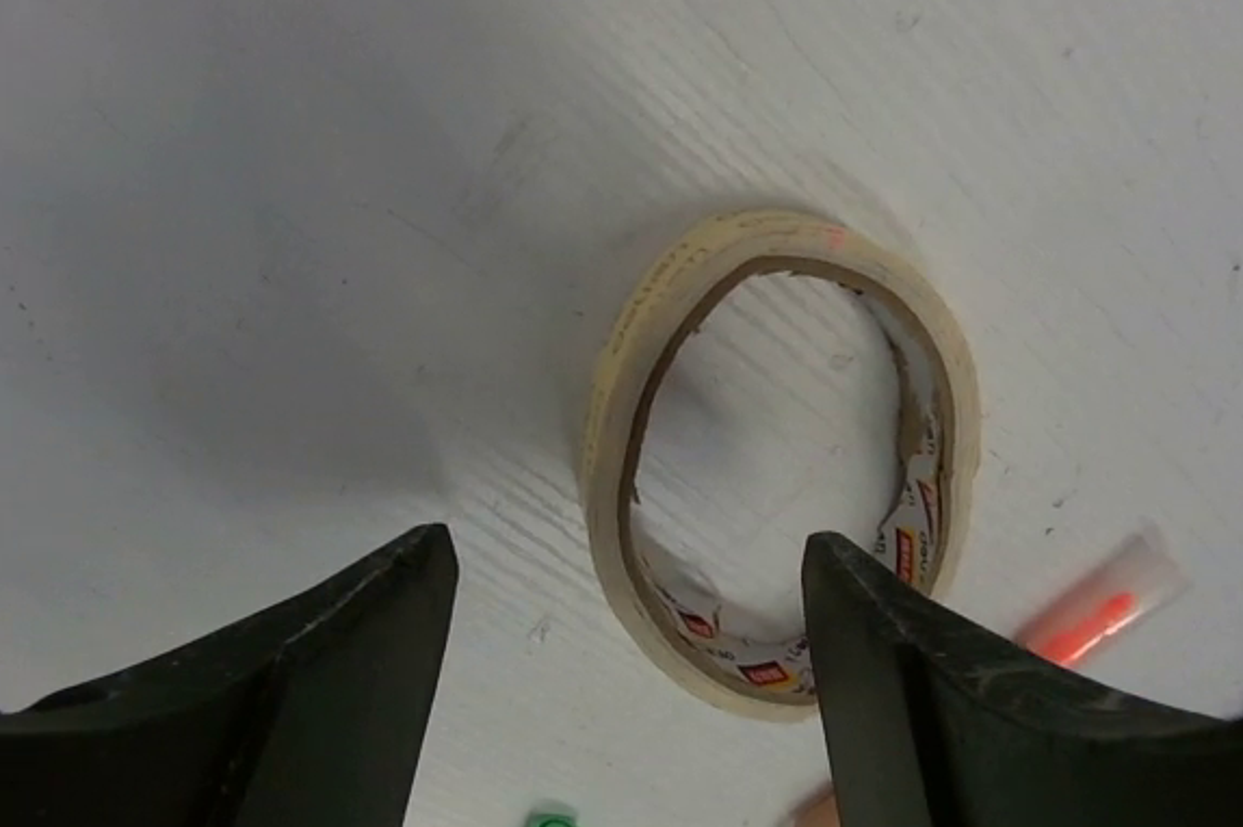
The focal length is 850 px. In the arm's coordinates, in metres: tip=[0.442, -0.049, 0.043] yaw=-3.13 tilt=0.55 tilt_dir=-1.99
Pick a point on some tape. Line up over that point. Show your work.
Tape: at (674, 615)
Going straight down, the gripper lands at: (618, 534)
Offset right in the image ~ 0.013 m
Offset up in the image ~ -0.025 m
Image right, in the arm's axes = (cos(yaw), sin(yaw)) = (cos(-3.13), sin(-3.13)) = (-1.000, -0.012)
Image up, in the arm's axes = (-sin(yaw), cos(yaw)) = (0.012, -1.000)
Move = offset right * image right + offset up * image up = 0.013 * (-1.000, -0.012) + (-0.025) * (0.012, -1.000) = (-0.013, 0.025) m
Target = tip + move = (0.442, -0.049) + (-0.013, 0.025) = (0.429, -0.024) m
Length of the move = sqrt((-0.013)**2 + 0.025**2) = 0.028 m
Already lined up (within 0.02 m)? 0.028 >= 0.02, so no
